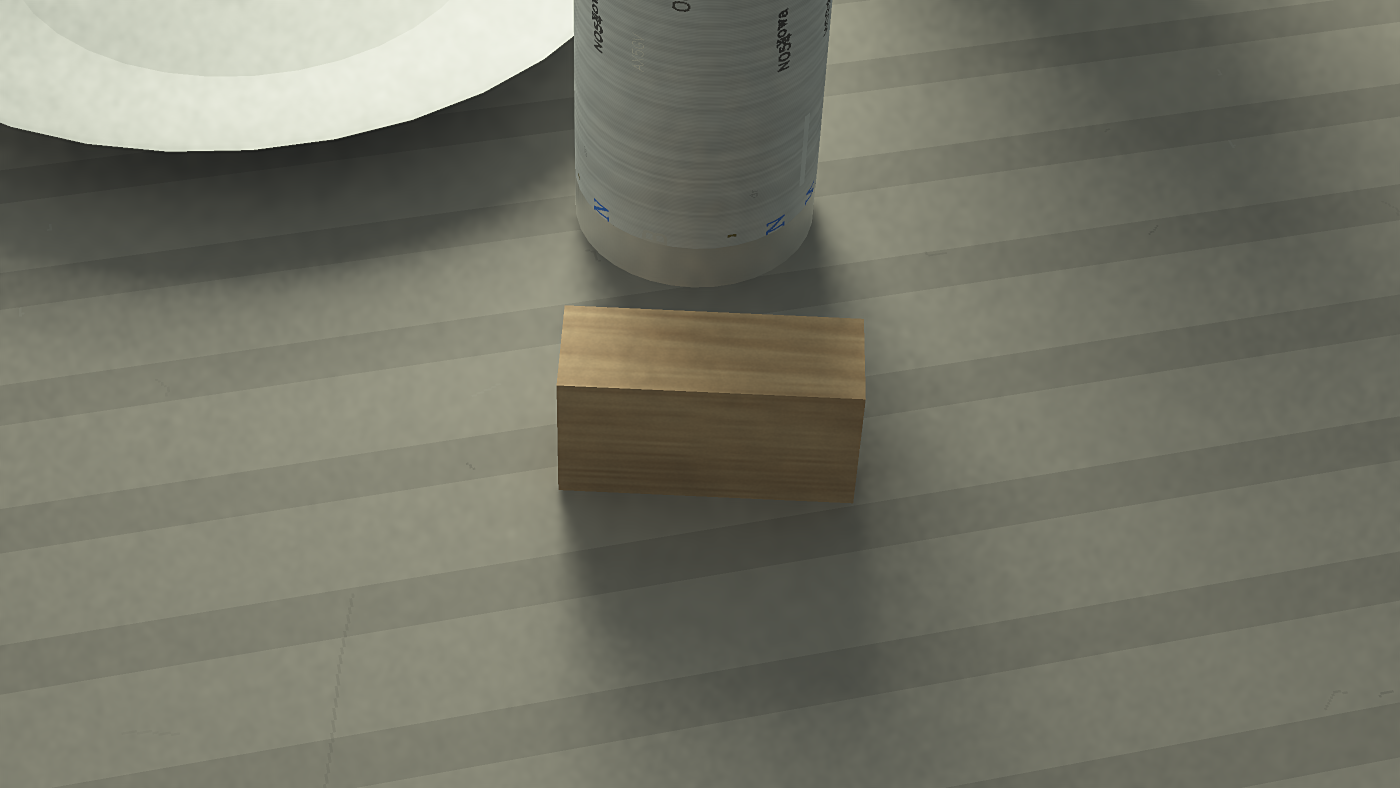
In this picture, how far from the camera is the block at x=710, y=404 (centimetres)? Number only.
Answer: 58.8
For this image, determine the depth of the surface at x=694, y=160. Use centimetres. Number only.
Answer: 63.3
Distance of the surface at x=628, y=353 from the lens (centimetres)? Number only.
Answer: 59.3
